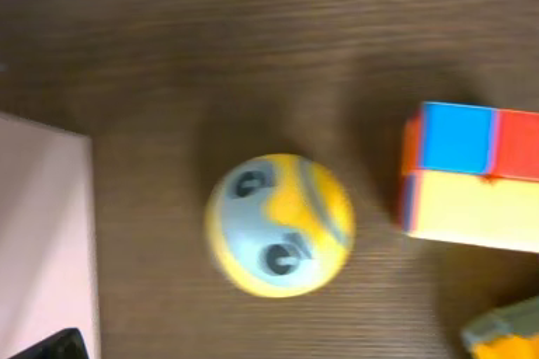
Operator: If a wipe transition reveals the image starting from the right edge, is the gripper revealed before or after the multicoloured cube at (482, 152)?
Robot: after
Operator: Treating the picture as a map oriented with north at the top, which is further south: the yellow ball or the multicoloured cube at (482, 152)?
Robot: the yellow ball
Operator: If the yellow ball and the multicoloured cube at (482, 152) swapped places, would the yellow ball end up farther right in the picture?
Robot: yes
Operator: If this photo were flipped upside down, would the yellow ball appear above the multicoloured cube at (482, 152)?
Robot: yes
